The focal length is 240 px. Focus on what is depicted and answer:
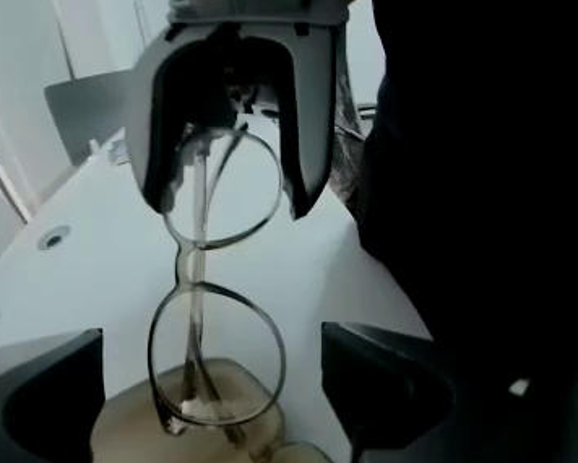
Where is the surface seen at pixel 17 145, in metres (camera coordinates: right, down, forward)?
(-0.840, -0.271, 0.443)

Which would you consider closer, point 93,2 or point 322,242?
point 322,242

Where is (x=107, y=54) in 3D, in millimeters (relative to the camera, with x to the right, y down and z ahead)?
(-813, -862, 787)

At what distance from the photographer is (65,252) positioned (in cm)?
26.9

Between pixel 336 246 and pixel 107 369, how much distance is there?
270 mm

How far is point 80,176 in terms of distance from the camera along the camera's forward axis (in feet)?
1.559

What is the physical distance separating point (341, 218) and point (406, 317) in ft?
0.506

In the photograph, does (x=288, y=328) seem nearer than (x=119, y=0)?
Yes

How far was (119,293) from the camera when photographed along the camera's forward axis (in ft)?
0.751

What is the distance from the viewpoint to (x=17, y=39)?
360 mm

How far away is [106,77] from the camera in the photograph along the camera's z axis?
0.622 metres

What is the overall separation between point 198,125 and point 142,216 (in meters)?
0.280

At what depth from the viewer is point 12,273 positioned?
22.2 centimetres

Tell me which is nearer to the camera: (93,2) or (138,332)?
(138,332)

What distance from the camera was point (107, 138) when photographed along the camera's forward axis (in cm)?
64.3

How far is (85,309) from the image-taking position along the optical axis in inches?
8.11

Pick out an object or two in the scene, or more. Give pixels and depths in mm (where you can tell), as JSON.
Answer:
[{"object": "table", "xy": [93, 239], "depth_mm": 295}, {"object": "glasses", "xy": [213, 288]}]

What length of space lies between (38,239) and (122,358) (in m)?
0.322
